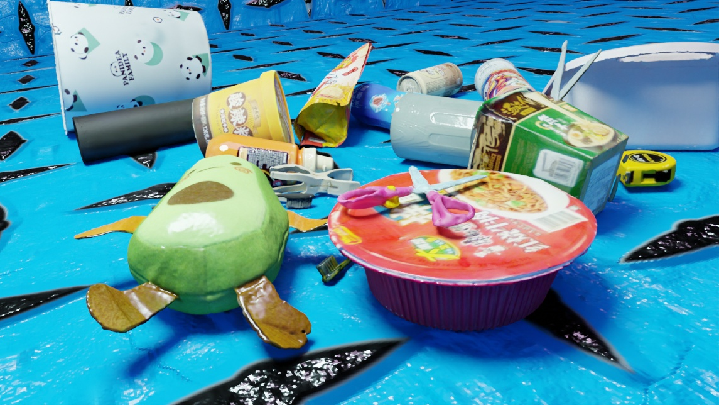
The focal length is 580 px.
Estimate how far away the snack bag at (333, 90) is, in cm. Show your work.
Opposite edges: (365, 43), (336, 147)
True size ≈ 16.3 cm
Size in pixels = √((365 - 336)² + (147 - 43)²) = 108 px
Distance from the camera = focal length · true size / size in pixels = 580 · 16.3 / 108 = 87.5 cm
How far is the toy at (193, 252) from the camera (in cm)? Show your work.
Opposite edges: (75, 237), (287, 237)
True size ≈ 17.5 cm
Size in pixels = 287 - 75 = 212 px
Distance from the camera = focal length · true size / size in pixels = 580 · 17.5 / 212 = 47.9 cm
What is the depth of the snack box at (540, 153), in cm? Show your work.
Opposite edges: (475, 119), (617, 171)
True size ≈ 14.2 cm
Size in pixels = √((617 - 475)² + (171 - 119)²) = 151 px
Distance from the camera = focal length · true size / size in pixels = 580 · 14.2 / 151 = 54.5 cm
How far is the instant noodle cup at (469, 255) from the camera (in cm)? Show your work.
Opposite edges: (328, 233), (596, 233)
True size ≈ 20.5 cm
Size in pixels = 596 - 328 = 268 px
Distance from the camera = focal length · true size / size in pixels = 580 · 20.5 / 268 = 44.4 cm
